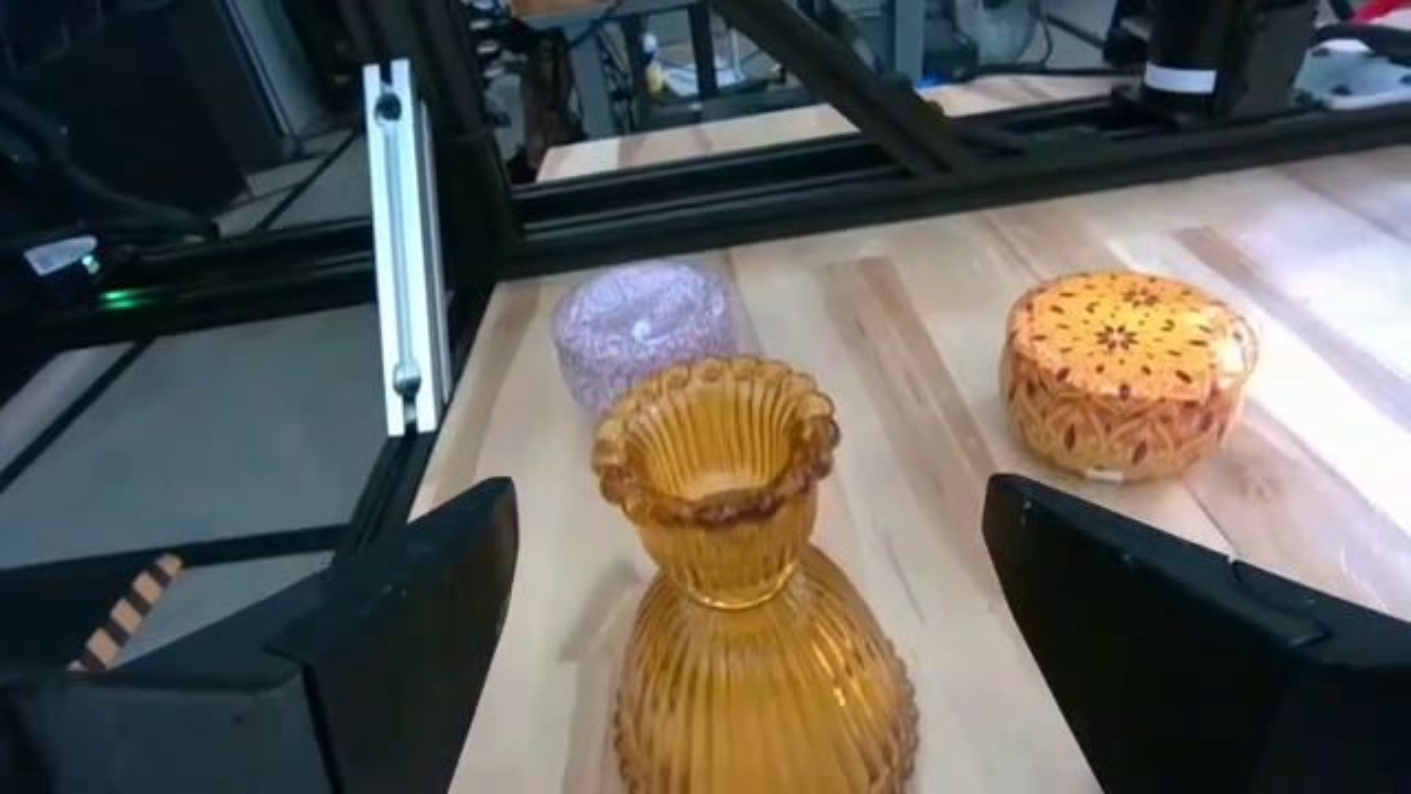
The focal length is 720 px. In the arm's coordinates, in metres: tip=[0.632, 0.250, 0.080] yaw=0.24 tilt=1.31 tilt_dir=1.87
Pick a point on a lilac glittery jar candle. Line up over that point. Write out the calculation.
Lilac glittery jar candle: pixel (644, 318)
Spot straight below the gripper: (774, 542)
Error right in the image ≈ -0.036 m
Error up in the image ≈ 0.129 m
Image right, in the arm's axes = (cos(yaw), sin(yaw)) = (cos(0.24), sin(0.24)) = (0.971, 0.238)
Image up, in the arm's axes = (-sin(yaw), cos(yaw)) = (-0.238, 0.971)
Move = error right × image right + error up × image up = -0.036 × (0.971, 0.238) + 0.129 × (-0.238, 0.971) = (-0.066, 0.117) m
Goal = tip + move = (0.632, 0.250) + (-0.066, 0.117) = (0.566, 0.367) m
Distance to move = √((-0.066)² + 0.117²) = 0.134 m
Lined up before the move (within 0.02 m)? 0.134 ≥ 0.02, so no
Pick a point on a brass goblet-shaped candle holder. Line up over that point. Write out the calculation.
Brass goblet-shaped candle holder: pixel (766, 698)
Spot straight below the gripper: (774, 542)
Error right in the image ≈ -0.007 m
Error up in the image ≈ -0.002 m
Image right, in the arm's axes = (cos(yaw), sin(yaw)) = (cos(0.24), sin(0.24)) = (0.971, 0.238)
Image up, in the arm's axes = (-sin(yaw), cos(yaw)) = (-0.238, 0.971)
Move = error right × image right + error up × image up = -0.007 × (0.971, 0.238) + (-0.002) × (-0.238, 0.971) = (-0.006, -0.004) m
Goal = tip + move = (0.632, 0.250) + (-0.006, -0.004) = (0.626, 0.246) m
Distance to move = √((-0.006)² + (-0.004)²) = 0.007 m
Lined up before the move (within 0.02 m)? 0.007 < 0.02, so yes
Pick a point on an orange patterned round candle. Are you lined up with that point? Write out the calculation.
Orange patterned round candle: pixel (1129, 351)
Spot straight below the gripper: (774, 542)
Error right in the image ≈ 0.096 m
Error up in the image ≈ 0.081 m
Image right, in the arm's axes = (cos(yaw), sin(yaw)) = (cos(0.24), sin(0.24)) = (0.971, 0.238)
Image up, in the arm's axes = (-sin(yaw), cos(yaw)) = (-0.238, 0.971)
Move = error right × image right + error up × image up = 0.096 × (0.971, 0.238) + 0.081 × (-0.238, 0.971) = (0.074, 0.101) m
Goal = tip + move = (0.632, 0.250) + (0.074, 0.101) = (0.706, 0.351) m
Distance to move = √(0.074² + 0.101²) = 0.125 m
Lined up (within 0.02 m)? 0.125 ≥ 0.02, so no
